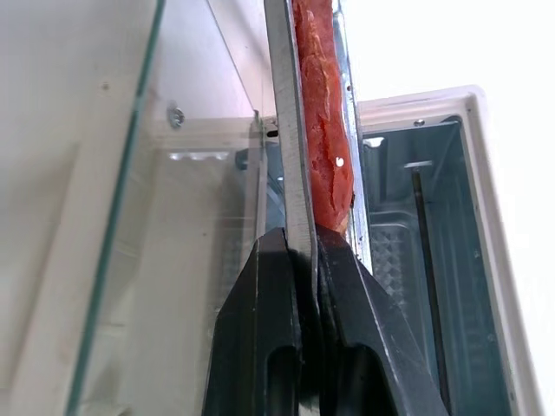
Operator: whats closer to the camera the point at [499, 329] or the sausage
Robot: sausage
